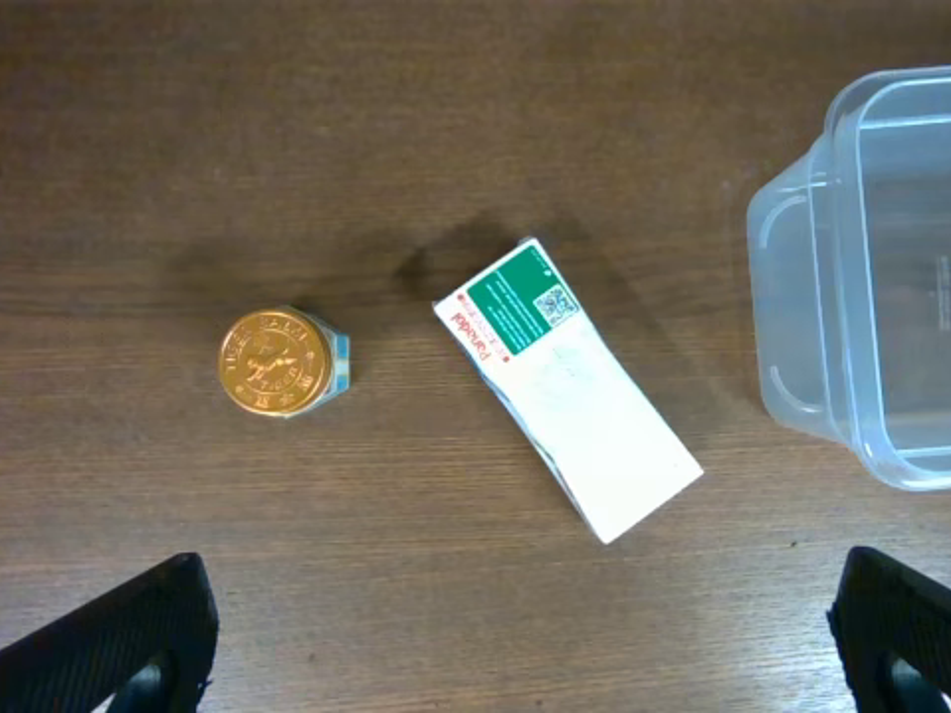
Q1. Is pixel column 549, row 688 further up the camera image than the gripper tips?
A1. Nope.

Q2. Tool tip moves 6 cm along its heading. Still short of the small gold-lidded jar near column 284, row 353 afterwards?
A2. Yep.

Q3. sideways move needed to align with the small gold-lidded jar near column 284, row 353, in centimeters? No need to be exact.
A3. Left by 9 cm.

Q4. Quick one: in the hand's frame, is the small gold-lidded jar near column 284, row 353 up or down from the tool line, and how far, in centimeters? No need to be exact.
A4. Down by 3 cm.

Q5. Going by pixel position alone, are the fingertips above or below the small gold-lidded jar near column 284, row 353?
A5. Below.

